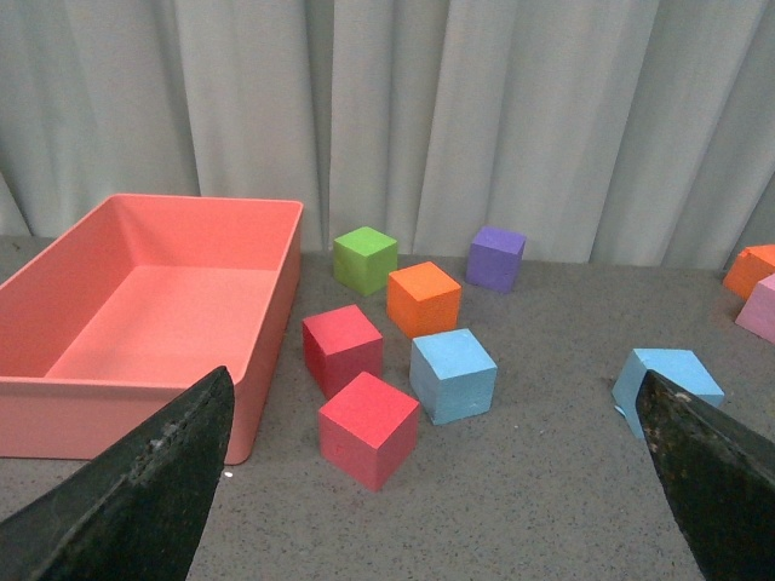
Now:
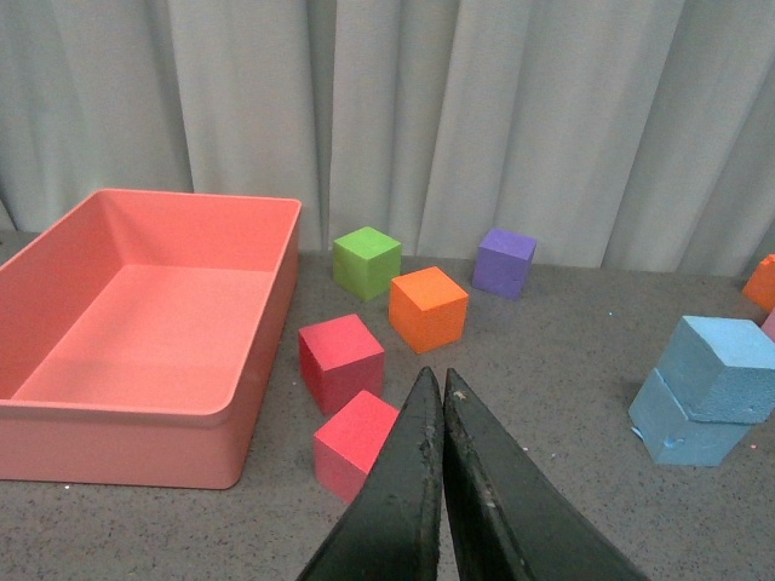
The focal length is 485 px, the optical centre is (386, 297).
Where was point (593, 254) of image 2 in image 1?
[581, 250]
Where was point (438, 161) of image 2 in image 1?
[432, 163]
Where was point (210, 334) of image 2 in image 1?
[218, 328]
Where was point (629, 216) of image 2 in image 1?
[614, 212]
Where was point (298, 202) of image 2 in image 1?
[300, 204]
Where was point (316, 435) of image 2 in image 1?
[321, 410]
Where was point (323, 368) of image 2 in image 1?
[326, 353]
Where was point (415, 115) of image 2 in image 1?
[409, 120]
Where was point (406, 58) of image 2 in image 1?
[399, 67]
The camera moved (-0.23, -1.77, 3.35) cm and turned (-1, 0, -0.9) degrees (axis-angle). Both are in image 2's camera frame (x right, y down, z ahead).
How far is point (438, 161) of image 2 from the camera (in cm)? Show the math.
Match in image 1: (432, 163)
Lens distortion: small
With the camera's turn undone = (432, 163) rotated by (1, 0, 0.9) degrees = (434, 155)
Disparity in y = 155 − 161 = -6 px, too small to triangulate
Estimated depth ≈ 60.3 cm
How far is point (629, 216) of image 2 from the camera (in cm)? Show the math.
Match in image 1: (614, 212)
Lens distortion: small
With the camera's turn undone = (614, 212) rotated by (1, 0, 0.9) degrees = (616, 207)
Disparity in x = 616 − 629 = -13 px
Pixels from centre = 616 − 386 = 230 px
Depth = (focal length × move right − pixels from centre × move ahead) ÷ disparity = (485 × (-0.23) − 230 × 3.35) ÷ (-13) = (-111.55 − 770.5) ÷ (-13) = -882.05 ÷ (-13) = 67.8 cm
